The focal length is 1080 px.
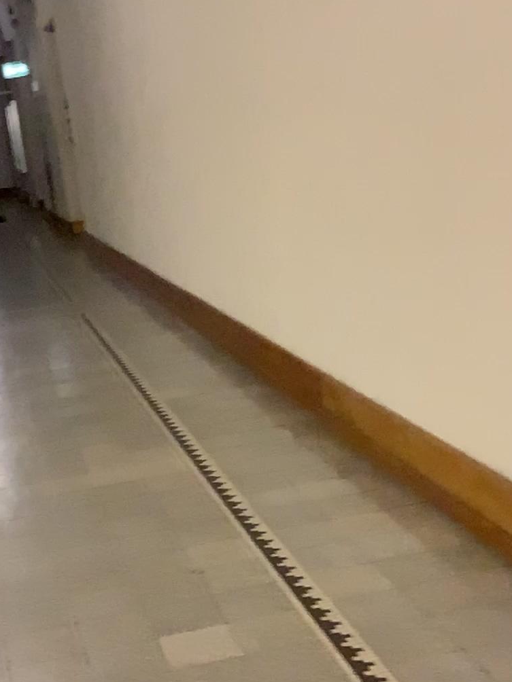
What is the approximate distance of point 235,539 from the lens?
3489 mm

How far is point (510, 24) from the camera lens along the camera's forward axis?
2.83m

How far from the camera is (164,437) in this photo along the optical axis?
15.4 feet

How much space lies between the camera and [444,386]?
353 cm

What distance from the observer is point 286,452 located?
4386 millimetres

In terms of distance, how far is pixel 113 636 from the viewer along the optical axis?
2.88 meters

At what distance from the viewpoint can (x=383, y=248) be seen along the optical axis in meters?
3.86

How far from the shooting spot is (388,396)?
4.04 metres

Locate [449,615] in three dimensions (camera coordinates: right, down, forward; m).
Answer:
(0.51, 0.73, 2.83)

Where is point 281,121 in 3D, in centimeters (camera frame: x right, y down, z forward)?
(11, -93, 476)

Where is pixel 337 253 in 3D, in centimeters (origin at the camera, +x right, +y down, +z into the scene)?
(32, -34, 432)

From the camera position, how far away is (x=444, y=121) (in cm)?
326
